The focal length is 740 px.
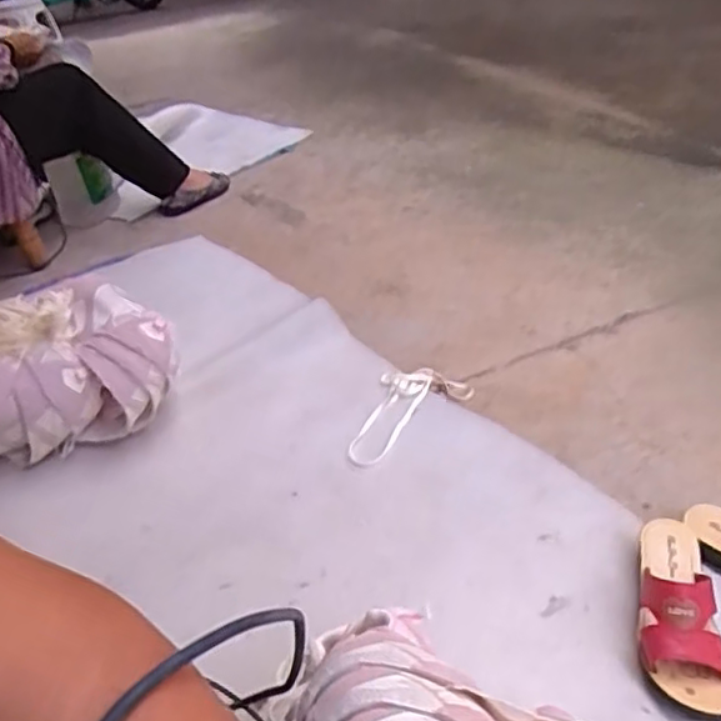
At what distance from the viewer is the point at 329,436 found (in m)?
1.15

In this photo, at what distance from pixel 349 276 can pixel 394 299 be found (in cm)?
15.2

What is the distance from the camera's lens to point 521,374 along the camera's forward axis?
122.3 centimetres

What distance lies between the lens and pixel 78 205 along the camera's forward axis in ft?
6.03

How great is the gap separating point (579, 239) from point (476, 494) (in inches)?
32.49

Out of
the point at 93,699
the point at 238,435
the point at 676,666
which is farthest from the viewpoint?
the point at 238,435

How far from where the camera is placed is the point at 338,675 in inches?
20.12

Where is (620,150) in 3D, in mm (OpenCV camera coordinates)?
(718, -580, 2007)

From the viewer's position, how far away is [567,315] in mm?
1351

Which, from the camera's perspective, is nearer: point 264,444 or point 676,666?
point 676,666

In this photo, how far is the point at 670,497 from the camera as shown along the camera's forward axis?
97.3cm

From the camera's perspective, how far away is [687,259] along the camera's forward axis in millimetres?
1474

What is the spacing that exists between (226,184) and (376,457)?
3.771 feet

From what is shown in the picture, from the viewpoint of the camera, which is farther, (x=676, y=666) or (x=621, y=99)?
(x=621, y=99)

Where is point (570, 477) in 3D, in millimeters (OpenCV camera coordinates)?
(288, 160, 1015)

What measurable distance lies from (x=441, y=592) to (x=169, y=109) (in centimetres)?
193.6

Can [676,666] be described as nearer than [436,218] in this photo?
Yes

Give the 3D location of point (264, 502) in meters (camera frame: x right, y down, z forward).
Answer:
(-0.134, 0.198, 1.045)

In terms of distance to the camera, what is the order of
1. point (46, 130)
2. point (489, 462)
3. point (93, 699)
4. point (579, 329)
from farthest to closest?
point (46, 130) > point (579, 329) > point (489, 462) > point (93, 699)

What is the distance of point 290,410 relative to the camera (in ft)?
4.04

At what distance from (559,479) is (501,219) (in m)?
0.87

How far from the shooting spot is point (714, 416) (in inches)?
41.51

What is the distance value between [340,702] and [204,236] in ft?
4.68
